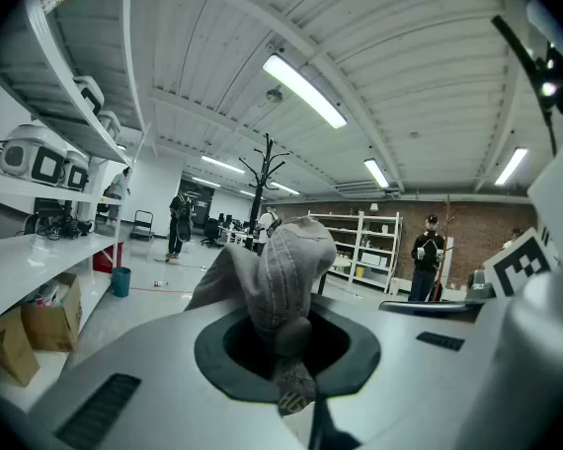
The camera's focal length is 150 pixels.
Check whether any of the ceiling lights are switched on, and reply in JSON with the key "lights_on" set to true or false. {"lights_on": true}
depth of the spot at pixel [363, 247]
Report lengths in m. About 3.56 meters
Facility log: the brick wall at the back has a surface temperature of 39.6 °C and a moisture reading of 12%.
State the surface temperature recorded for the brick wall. The brick wall's surface temperature is recorded as 39.6 °C.
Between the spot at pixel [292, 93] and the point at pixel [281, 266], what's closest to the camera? The point at pixel [281, 266]
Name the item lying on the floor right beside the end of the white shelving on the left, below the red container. a teal trash bin
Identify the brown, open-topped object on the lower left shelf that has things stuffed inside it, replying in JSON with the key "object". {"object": "cardboard box"}
